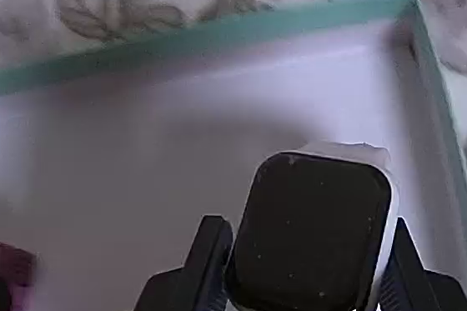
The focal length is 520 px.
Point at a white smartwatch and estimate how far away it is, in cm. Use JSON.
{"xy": [313, 243], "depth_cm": 9.8}
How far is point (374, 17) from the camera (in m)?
0.19
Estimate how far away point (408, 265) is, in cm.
9.5
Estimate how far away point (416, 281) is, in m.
0.09
